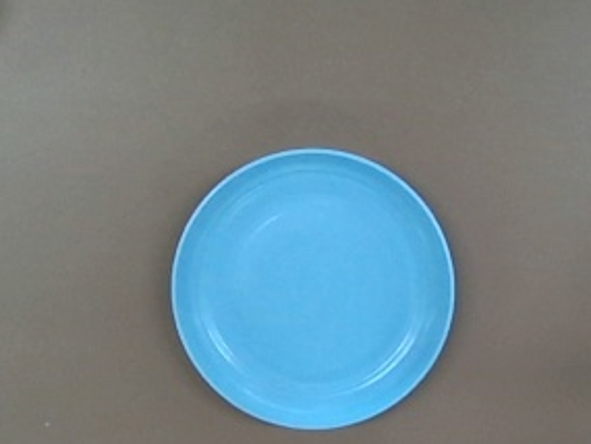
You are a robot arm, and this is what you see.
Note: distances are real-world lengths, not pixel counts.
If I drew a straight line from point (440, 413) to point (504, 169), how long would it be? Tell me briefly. The Euclidean distance from point (440, 413) to point (504, 169) measures 18.6 cm.
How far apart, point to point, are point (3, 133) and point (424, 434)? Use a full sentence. Point (424, 434) lies at a distance from point (3, 133) of about 37.5 cm.
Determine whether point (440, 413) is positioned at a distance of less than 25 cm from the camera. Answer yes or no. no
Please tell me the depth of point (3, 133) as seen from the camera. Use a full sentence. In this image, the depth of point (3, 133) is roughly 59.2 cm.
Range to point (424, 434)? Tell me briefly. Point (424, 434) has a depth from the camera of 58.9 cm.
